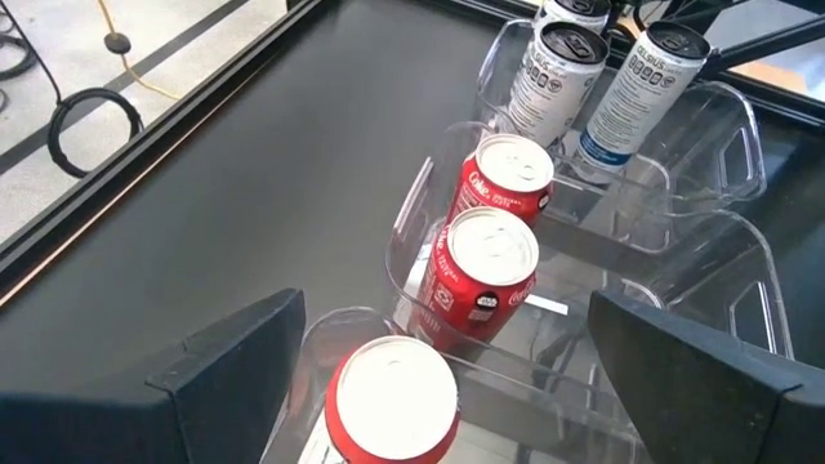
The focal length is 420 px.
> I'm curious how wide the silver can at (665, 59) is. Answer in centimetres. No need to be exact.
Approximately 6 centimetres.
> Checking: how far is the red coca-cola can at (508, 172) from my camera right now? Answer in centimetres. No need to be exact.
Its depth is about 28 centimetres.
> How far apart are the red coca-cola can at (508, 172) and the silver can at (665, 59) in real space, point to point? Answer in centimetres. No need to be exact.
approx 20 centimetres
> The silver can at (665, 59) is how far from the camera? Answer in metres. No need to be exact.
0.35 metres, roughly.
